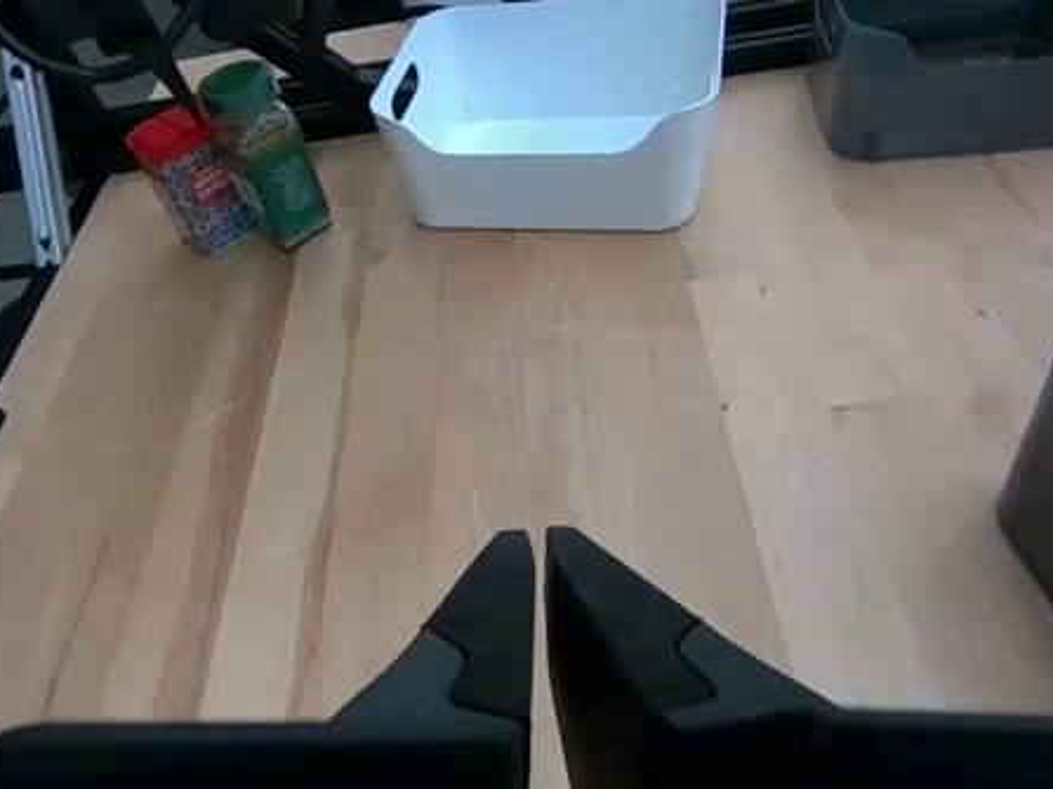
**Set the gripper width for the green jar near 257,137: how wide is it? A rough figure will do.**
5 centimetres

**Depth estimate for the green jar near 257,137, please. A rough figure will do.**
45 centimetres

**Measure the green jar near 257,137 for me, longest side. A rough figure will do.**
11 centimetres

